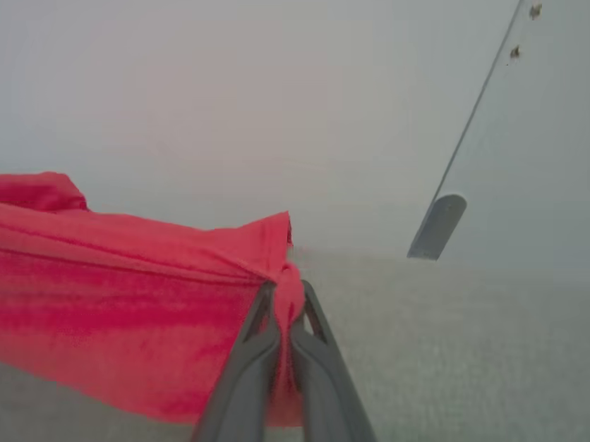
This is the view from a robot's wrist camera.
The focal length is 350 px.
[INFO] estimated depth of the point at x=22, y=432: 14.7 centimeters
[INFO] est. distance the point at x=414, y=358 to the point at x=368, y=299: 4.3 centimeters
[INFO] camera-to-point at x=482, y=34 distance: 29.1 centimeters
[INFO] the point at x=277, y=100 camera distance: 33.2 centimeters
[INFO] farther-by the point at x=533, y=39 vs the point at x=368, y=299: 7.3 centimeters
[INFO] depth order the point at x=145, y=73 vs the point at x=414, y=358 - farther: The point at x=145, y=73
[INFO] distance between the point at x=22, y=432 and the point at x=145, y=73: 28.8 centimeters
